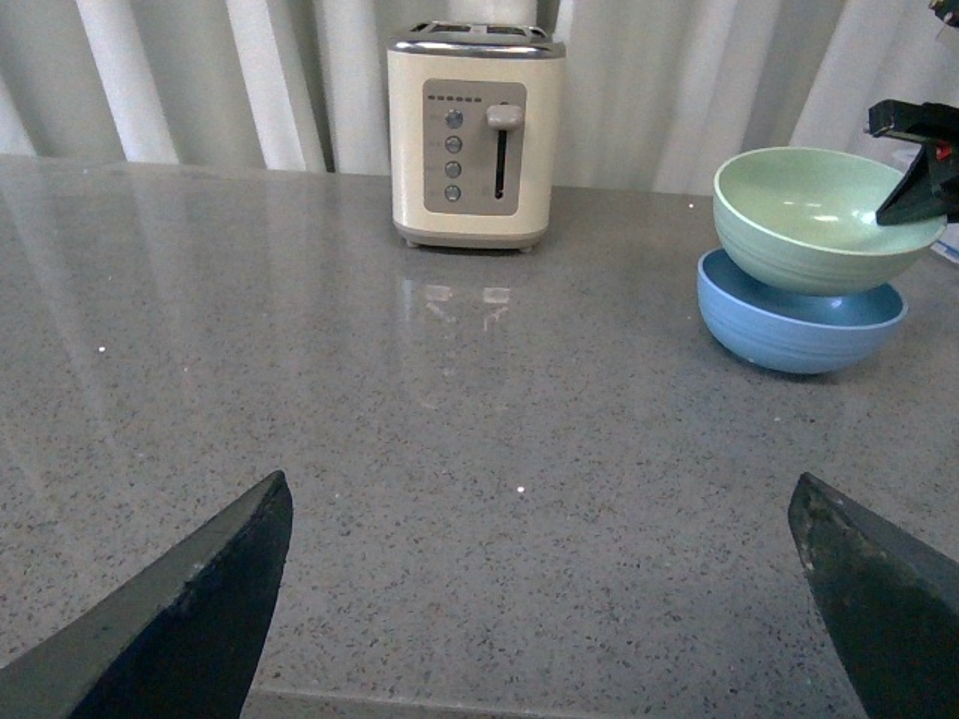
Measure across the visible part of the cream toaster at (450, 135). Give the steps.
True size ≈ 14.3 cm
Edges: (391, 135), (556, 135)
Apparent size = 556 − 391 = 165 px
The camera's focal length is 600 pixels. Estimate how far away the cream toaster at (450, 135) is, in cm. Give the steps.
Depth = focal length × true size / apparent size = 600 × 14.3 / 165 = 52.0 cm
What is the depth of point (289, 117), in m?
0.751
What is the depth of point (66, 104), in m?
0.777
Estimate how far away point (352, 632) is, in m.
0.238
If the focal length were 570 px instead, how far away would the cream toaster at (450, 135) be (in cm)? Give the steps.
Depth = focal length × true size / apparent size = 570 × 14.3 / 165 = 49.4 cm
